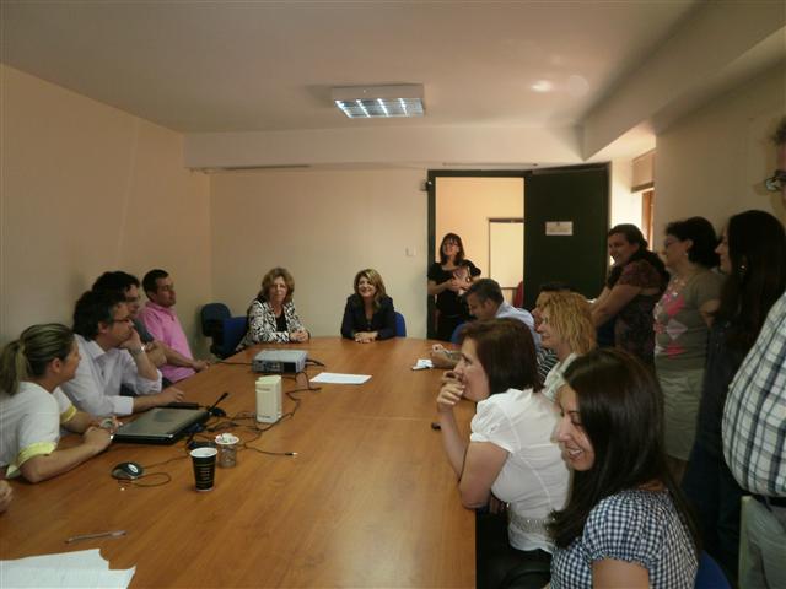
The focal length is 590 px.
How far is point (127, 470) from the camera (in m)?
1.991
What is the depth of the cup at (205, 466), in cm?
189.5
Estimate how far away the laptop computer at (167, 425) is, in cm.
241.8
